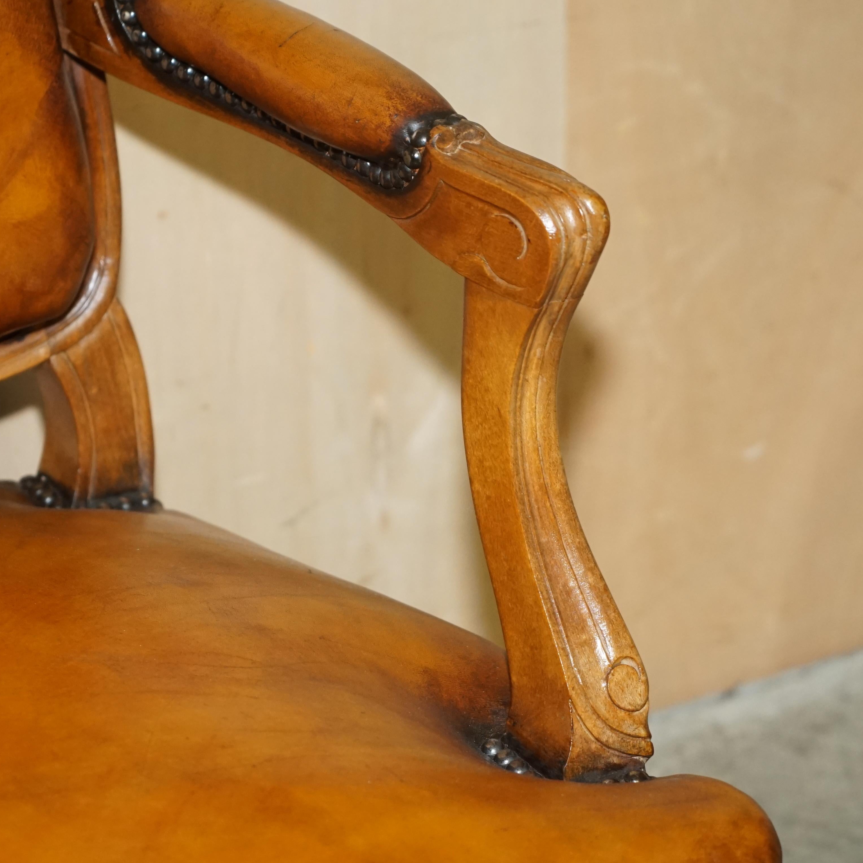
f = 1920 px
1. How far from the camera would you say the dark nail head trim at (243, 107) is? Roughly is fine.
80 cm.
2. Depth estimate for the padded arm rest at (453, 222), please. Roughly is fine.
72 cm.
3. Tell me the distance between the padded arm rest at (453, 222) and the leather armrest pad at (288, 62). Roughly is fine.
10 cm.
